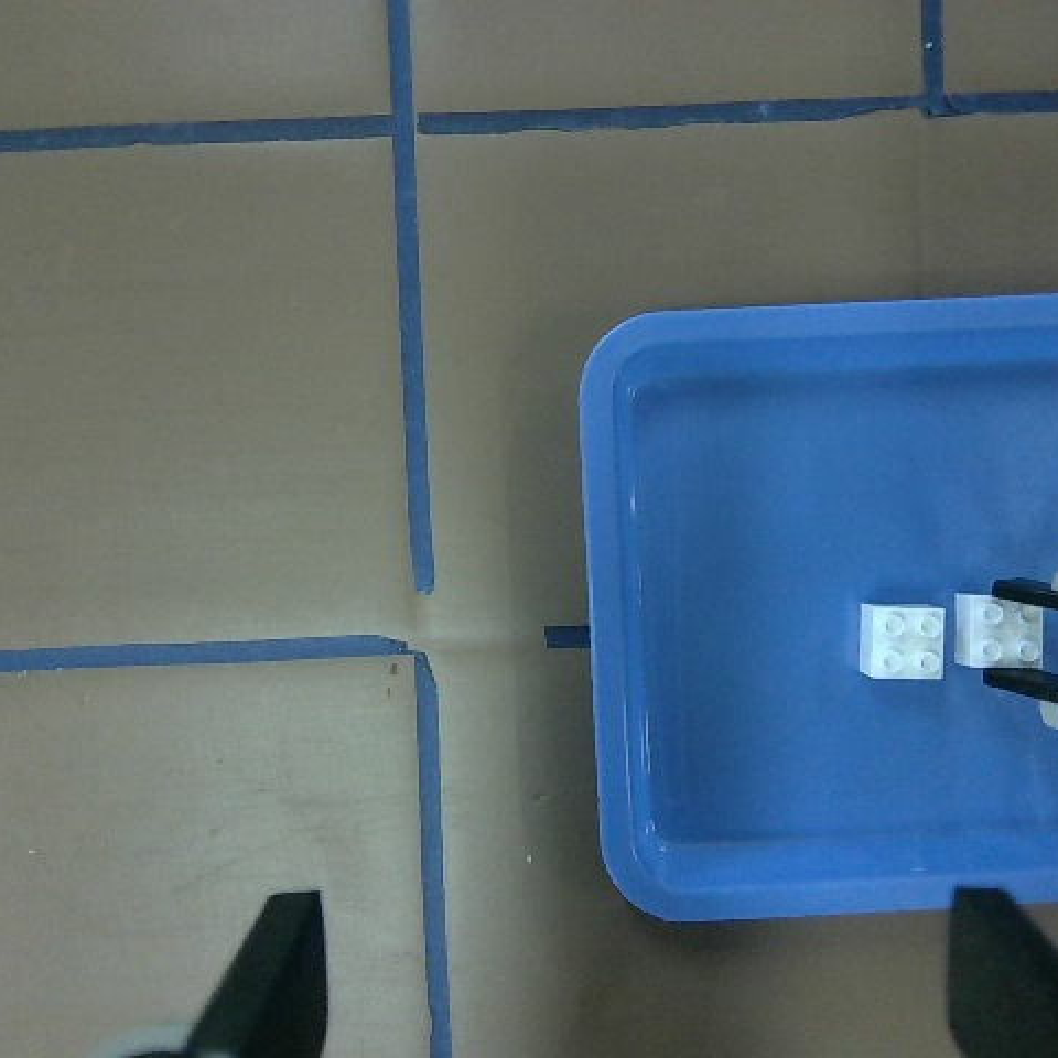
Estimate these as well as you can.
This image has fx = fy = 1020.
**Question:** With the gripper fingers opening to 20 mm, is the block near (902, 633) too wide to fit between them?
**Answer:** yes

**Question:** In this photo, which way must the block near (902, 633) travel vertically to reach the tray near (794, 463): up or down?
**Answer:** up

